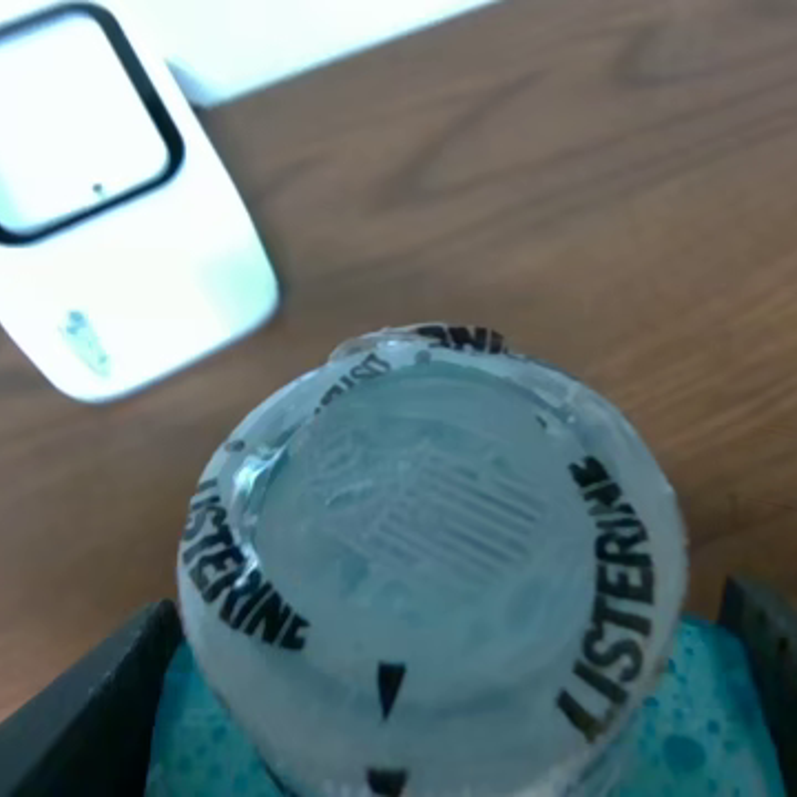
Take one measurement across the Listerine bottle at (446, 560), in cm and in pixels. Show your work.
True span ≈ 5.2 cm
Edges: (178, 560), (685, 560)
Apparent span = 685 − 178 = 507 px
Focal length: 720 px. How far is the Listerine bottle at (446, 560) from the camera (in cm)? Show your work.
Distance = focal length × true span ÷ apparent span = 720 × 5.2 ÷ 507 = 7.4 cm
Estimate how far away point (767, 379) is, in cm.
26.2
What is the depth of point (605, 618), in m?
0.068
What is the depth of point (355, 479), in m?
0.076
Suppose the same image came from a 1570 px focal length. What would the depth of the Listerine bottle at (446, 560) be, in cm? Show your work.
Distance = focal length × true span ÷ apparent span = 1570 × 5.2 ÷ 507 = 16.1 cm
